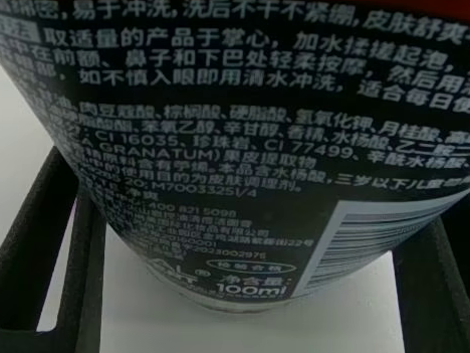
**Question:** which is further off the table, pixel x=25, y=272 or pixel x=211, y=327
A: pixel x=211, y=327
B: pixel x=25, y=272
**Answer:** B

